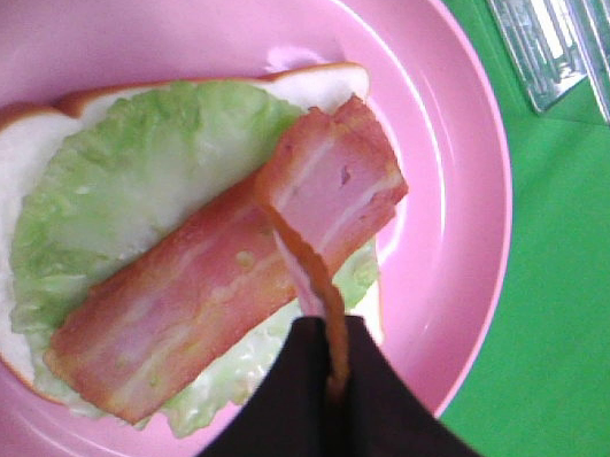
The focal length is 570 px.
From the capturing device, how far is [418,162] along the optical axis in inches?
9.12

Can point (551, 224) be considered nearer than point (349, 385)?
No

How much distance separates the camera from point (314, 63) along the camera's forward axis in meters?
0.207

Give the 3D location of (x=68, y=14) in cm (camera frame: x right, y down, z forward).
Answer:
(-6.8, -6.2, 16.5)

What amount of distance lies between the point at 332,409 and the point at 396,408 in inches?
0.66

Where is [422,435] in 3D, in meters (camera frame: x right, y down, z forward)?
(0.015, 0.027, 0.075)

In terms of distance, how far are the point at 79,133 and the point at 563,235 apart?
0.768 ft

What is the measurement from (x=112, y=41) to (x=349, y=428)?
0.471 feet

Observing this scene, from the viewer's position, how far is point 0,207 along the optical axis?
0.517 feet

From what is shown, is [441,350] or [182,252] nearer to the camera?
[182,252]

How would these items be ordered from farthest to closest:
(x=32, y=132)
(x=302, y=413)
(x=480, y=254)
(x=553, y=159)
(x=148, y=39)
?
(x=553, y=159), (x=480, y=254), (x=148, y=39), (x=32, y=132), (x=302, y=413)

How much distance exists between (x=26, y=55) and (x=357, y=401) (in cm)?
13.8

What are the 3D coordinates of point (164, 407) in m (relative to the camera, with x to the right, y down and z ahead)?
(-0.045, 0.057, 0.188)

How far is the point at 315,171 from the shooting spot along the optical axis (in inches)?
7.19

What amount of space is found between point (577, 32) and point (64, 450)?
9.09 inches

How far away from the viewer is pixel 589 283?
30.1cm

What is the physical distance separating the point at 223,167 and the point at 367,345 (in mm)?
90

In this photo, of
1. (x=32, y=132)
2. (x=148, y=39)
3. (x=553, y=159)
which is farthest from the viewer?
(x=553, y=159)

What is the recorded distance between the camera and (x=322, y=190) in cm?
18.5

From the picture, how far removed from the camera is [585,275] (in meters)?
0.298

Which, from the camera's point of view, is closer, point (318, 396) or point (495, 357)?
point (318, 396)

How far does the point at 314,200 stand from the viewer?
0.184 meters

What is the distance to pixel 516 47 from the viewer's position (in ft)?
0.833
